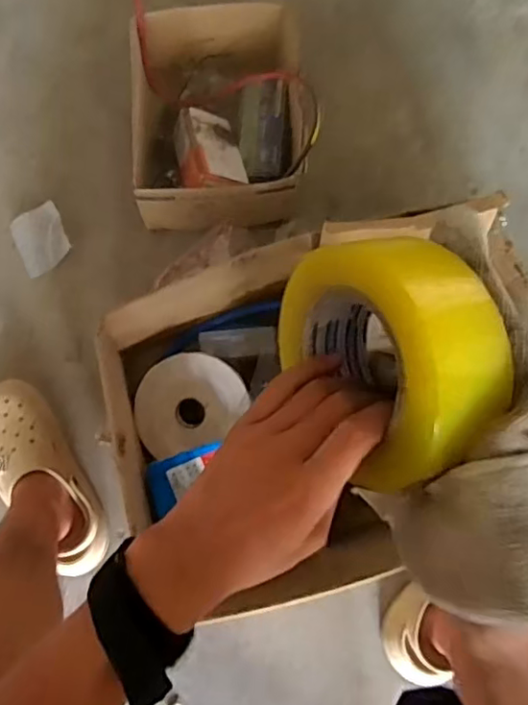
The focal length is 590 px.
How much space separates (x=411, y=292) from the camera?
0.883ft

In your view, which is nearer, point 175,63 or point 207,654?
point 207,654

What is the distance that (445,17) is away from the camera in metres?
1.19

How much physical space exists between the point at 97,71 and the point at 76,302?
1.599 feet

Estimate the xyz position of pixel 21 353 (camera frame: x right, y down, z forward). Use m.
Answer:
(-0.409, 0.001, 0.957)

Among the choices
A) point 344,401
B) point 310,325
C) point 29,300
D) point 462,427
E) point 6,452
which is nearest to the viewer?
point 462,427

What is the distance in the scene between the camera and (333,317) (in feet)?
1.17

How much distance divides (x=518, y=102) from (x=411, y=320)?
1056 mm

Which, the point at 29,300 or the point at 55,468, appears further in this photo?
the point at 29,300

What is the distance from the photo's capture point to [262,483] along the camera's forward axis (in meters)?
0.32

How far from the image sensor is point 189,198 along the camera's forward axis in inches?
34.15

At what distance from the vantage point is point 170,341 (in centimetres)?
87.7

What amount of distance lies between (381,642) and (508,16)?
114.4 cm

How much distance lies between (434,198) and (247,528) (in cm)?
85.3

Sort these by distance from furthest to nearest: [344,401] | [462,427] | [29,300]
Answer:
1. [29,300]
2. [344,401]
3. [462,427]

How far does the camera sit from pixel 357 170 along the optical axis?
1.02 m

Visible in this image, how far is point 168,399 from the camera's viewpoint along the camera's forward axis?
34.03 inches

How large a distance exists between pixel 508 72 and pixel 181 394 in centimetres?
89.2

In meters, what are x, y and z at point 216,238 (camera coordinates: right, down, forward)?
(-0.081, -0.191, 0.960)

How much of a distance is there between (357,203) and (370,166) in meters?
0.07

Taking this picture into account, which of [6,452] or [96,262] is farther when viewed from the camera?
[96,262]

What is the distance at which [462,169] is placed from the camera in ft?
3.37

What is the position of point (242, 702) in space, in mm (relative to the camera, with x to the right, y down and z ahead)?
(-35, 474, 858)
